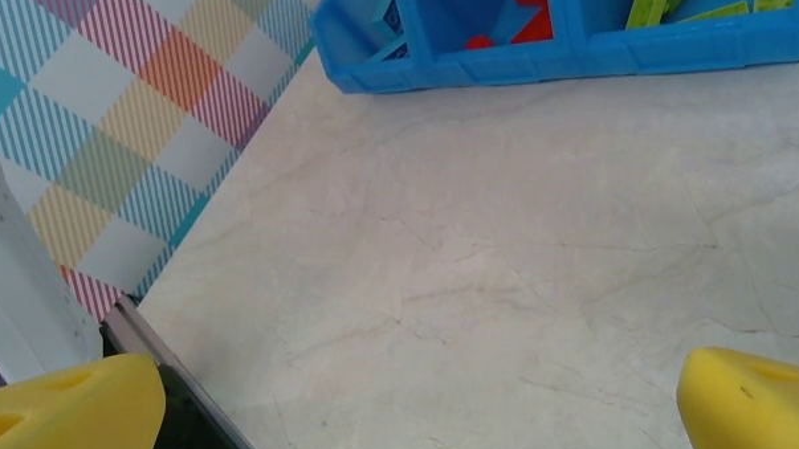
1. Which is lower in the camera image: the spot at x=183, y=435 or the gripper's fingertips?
The spot at x=183, y=435 is lower in the camera image.
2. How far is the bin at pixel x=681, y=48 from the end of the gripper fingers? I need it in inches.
The straight-line distance between the gripper tips and the bin at pixel x=681, y=48 is 13.6 in.
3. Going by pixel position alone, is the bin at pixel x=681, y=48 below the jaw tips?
No.
